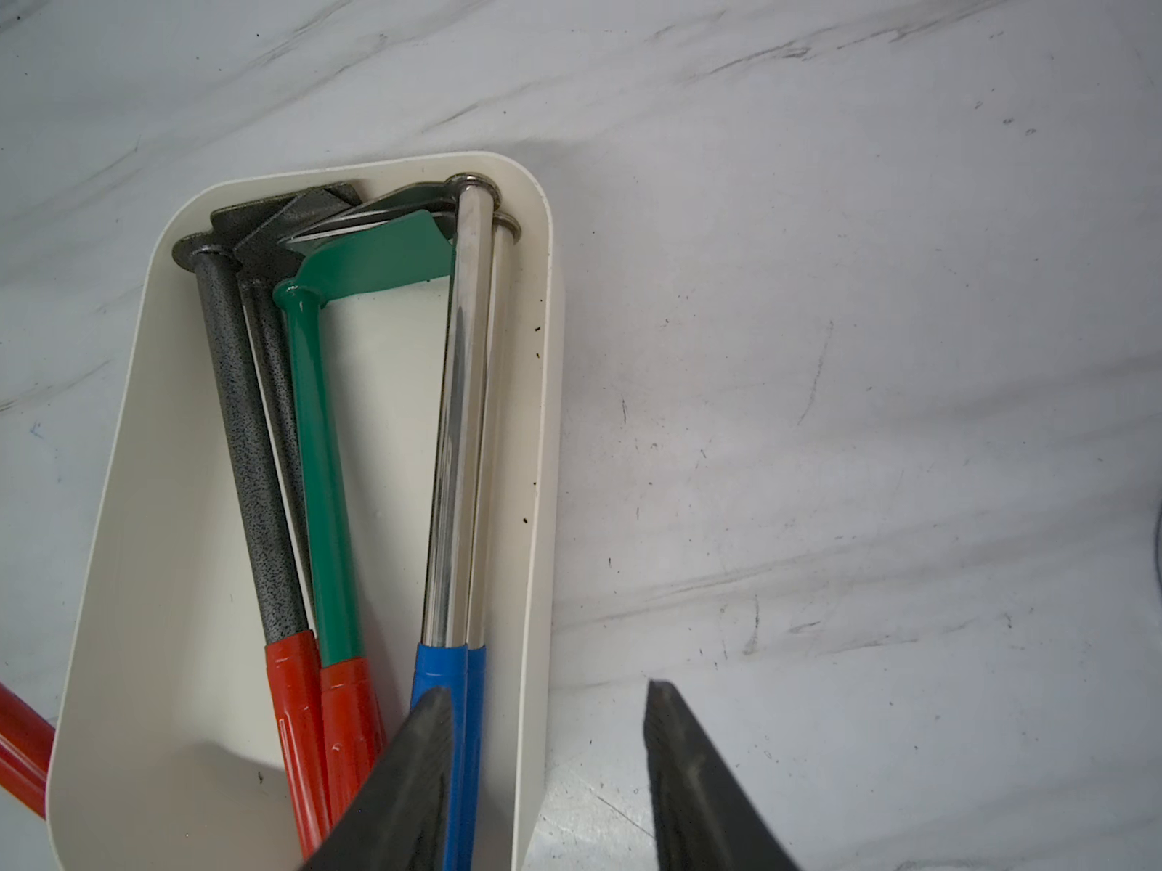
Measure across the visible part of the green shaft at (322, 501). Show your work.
Actual size ≈ 22.8 cm
Opposite edges: (295, 280), (342, 661)
Size in pixels = √((342 − 295)² + (661 − 280)²) = 384 px
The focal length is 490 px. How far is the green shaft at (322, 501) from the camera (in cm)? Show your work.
Distance = focal length × actual size ÷ size in pixels = 490 × 22.8 ÷ 384 = 29.1 cm
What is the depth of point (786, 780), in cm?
25.3
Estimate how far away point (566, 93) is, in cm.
36.0
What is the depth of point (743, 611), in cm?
27.1
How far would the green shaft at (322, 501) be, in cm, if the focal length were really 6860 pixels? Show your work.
Distance = focal length × actual size ÷ size in pixels = 6860 × 22.8 ÷ 384 = 407.3 cm
